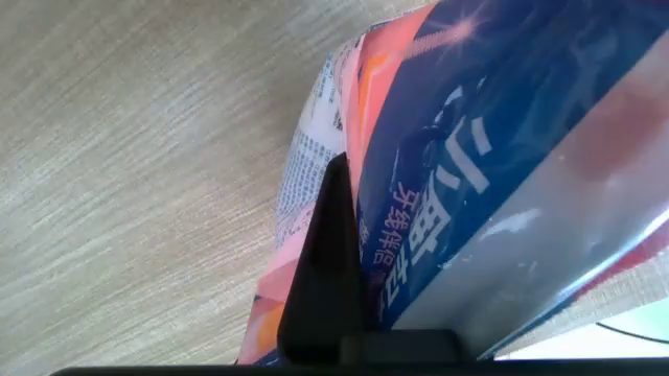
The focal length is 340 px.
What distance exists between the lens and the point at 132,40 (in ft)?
0.65

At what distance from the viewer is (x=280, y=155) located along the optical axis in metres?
0.21

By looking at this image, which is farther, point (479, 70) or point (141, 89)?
point (141, 89)

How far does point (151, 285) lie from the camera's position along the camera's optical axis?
24.3cm

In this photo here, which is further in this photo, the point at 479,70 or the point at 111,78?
the point at 111,78

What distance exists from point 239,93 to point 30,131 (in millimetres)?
145

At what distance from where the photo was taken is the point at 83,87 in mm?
209

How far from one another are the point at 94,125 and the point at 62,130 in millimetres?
23

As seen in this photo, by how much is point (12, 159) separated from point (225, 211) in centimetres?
15.0

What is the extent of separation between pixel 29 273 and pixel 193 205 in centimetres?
14.7

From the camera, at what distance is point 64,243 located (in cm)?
24.1

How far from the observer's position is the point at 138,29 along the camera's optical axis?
0.645 ft

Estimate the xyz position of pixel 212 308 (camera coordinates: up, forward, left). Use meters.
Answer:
(-0.088, 0.244, 0.088)

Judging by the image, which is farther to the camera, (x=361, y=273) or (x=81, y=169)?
(x=81, y=169)

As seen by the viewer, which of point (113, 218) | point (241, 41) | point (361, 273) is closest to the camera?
point (361, 273)

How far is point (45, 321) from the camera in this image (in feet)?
0.86

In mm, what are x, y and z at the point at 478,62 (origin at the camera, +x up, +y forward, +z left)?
(21, 57, -24)

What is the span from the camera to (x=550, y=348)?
8.79 inches

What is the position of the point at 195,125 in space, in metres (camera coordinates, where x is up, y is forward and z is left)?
(0.037, 0.209, 0.085)

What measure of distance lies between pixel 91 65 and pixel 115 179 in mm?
71

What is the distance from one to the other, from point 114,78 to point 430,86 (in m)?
0.21

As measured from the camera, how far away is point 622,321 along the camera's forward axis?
214 mm

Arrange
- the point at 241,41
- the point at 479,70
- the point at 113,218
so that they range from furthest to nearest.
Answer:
the point at 113,218 > the point at 241,41 > the point at 479,70
